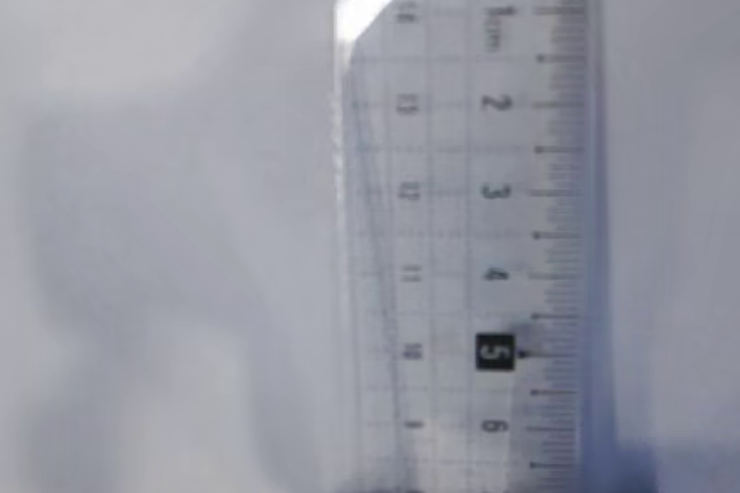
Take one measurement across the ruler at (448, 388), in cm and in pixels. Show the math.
Real size ≈ 3.2 cm
Endpoints: (351, 388), (585, 388)
Size in the image = 585 - 351 = 234 px
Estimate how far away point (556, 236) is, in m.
0.102
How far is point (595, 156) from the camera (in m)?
0.100
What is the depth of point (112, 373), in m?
0.119
